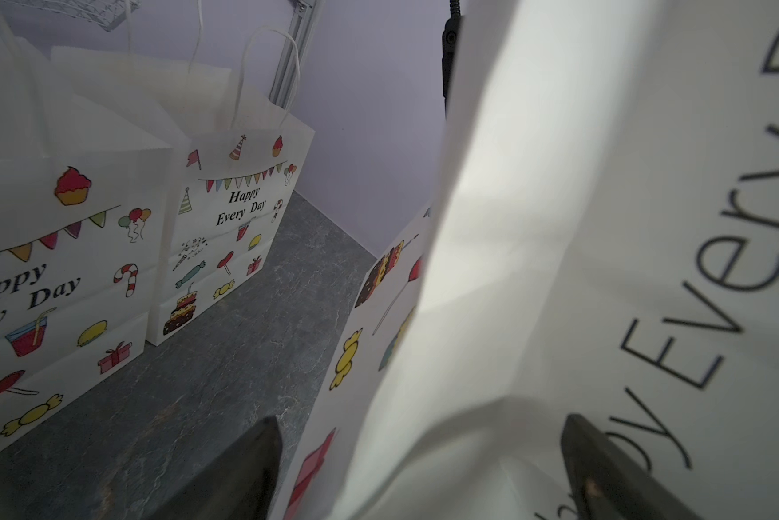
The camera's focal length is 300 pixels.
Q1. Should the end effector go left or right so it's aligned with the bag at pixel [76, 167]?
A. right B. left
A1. B

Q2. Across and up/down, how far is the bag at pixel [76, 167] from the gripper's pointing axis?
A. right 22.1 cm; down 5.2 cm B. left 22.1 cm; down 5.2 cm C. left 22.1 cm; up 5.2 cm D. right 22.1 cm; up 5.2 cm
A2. C

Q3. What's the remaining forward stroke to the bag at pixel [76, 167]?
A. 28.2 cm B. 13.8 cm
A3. B

